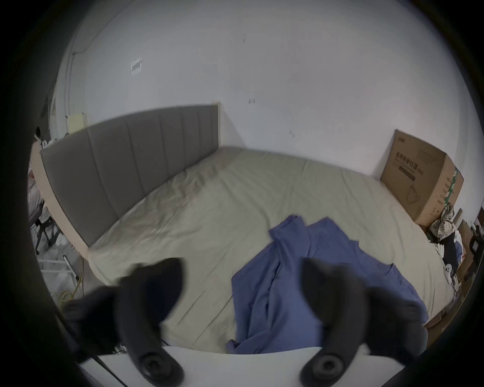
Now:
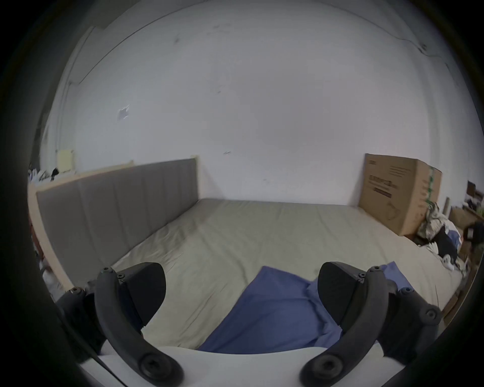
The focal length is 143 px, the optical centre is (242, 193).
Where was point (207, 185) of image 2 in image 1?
[229, 133]
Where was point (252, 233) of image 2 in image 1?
[276, 183]
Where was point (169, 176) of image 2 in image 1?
[189, 119]
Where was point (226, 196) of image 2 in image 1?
[247, 146]
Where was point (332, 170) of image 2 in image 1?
[360, 136]
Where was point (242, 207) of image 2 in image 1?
[265, 157]
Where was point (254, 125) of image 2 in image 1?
[283, 74]
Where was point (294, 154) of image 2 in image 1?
[324, 110]
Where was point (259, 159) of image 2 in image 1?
[286, 110]
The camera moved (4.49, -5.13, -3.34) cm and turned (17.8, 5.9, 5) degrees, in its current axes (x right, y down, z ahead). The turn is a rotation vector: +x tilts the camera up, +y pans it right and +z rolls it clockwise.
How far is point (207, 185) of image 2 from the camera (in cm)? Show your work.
In image 1: (229, 133)
Lens distortion: small
With the camera's turn undone = (229, 133) rotated by (-17.8, -5.9, -5) degrees = (212, 182)
Parallax in x = 212 - 207 = 5 px, too small to triangulate
Depth ≈ 124.7 cm
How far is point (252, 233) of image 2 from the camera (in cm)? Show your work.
In image 1: (276, 183)
Lens distortion: small
With the camera's turn undone = (276, 183) rotated by (-17.8, -5.9, -5) degrees = (262, 226)
Parallax in x = 262 - 252 = 10 px
Pixels from centre = 262 - 242 = 20 px
Depth = (focal length · move right - pixels from centre · move ahead) / parallax = (143 · 4.49 - 20 · (-3.34)) / 10 = (642.07 - (-66.8)) / 10 = 708.87 / 10 = 70.9 cm
